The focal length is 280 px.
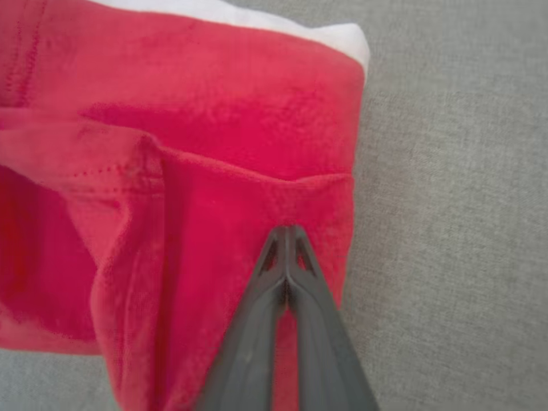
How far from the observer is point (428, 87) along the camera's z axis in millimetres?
138

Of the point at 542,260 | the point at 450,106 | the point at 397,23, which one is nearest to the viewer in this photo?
the point at 542,260

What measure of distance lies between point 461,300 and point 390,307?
29mm

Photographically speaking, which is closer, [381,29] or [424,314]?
[424,314]

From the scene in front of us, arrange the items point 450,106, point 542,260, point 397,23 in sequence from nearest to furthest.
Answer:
point 542,260, point 450,106, point 397,23

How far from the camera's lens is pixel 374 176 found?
0.131 meters

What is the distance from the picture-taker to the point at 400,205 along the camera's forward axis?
12.4cm

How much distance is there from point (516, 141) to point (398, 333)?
10.2 centimetres

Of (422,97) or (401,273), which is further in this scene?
(422,97)

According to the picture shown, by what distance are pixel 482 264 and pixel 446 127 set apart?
2.62 inches

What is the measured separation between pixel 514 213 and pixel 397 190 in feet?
0.164

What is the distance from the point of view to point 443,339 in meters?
0.104

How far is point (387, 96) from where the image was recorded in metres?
0.142

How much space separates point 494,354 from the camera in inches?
3.85

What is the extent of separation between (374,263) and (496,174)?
0.222 feet

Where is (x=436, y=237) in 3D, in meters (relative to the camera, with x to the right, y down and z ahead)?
(0.071, 0.014, 0.116)

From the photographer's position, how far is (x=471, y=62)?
137 millimetres

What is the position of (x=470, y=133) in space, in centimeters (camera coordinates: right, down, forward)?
(9.3, -3.4, 12.5)

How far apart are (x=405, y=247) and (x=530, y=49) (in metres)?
0.123

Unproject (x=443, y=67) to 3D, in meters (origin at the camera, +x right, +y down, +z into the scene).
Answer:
(0.087, -0.071, 0.140)

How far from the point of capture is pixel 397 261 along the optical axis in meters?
0.117

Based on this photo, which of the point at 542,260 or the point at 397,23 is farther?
the point at 397,23

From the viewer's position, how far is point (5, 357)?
172 millimetres
